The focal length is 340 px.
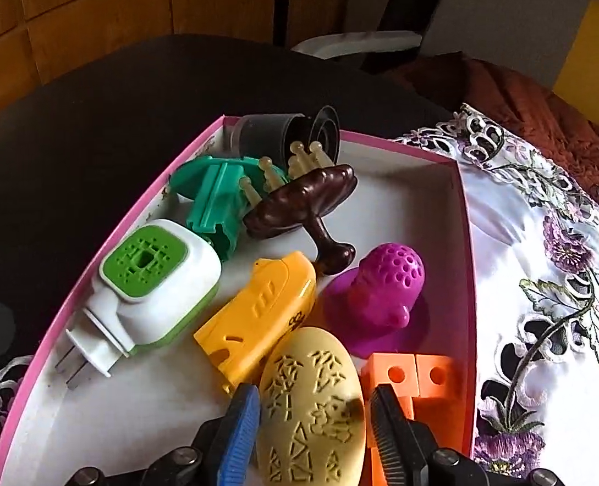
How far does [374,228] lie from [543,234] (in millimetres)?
161

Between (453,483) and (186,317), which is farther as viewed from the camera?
(186,317)

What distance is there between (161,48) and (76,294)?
0.627 metres

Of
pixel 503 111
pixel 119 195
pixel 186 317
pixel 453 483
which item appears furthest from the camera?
pixel 503 111

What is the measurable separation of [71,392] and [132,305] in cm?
7.0

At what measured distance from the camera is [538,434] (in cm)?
12.5

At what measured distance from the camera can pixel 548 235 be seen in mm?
238

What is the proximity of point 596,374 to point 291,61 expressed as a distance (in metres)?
0.522

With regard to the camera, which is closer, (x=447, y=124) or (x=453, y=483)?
(x=453, y=483)

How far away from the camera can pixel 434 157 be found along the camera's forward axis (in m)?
0.235

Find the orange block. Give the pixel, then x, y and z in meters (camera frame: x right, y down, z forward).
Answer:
(424, 381), at (0.053, 0.056, 0.125)

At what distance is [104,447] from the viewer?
4.56 inches

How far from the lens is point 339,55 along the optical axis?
0.645 meters

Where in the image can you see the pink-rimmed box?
(108,249)

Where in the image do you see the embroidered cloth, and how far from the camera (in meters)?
(592,359), 0.156 meters

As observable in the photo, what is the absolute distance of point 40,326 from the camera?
160 mm

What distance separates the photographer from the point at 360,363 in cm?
15.2

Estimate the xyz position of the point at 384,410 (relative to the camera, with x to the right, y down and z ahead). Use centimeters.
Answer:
(2.6, 5.1, 9.2)

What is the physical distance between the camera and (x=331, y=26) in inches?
46.70

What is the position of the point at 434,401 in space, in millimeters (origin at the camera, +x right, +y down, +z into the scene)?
(57, 64, 122)
